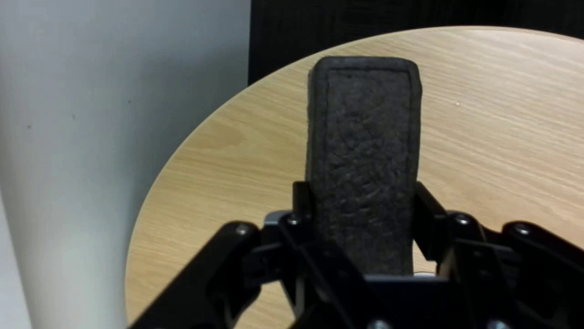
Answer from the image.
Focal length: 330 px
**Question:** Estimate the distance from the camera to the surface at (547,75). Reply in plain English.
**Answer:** The depth of the surface at (547,75) is 11.2 inches.

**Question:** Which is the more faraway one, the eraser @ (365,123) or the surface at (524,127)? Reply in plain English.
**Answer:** Of the pair the eraser @ (365,123) and the surface at (524,127), the one farther out is the surface at (524,127).

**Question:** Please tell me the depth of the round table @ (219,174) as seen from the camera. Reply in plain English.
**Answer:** Judging by eye, the round table @ (219,174) is 14.8 inches from the camera.

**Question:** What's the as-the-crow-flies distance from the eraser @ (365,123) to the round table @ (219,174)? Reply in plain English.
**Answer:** The direct distance between the eraser @ (365,123) and the round table @ (219,174) works out to 10.2 inches.

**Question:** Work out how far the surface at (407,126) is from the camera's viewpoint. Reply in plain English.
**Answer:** The distance between the lens and the surface at (407,126) is 5.8 inches.

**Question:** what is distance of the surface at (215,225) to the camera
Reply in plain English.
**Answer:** Looking through the camera, the surface at (215,225) is about 15.7 inches away.

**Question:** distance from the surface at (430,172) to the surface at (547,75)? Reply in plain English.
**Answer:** distance from the surface at (430,172) to the surface at (547,75) is roughly 5.0 inches

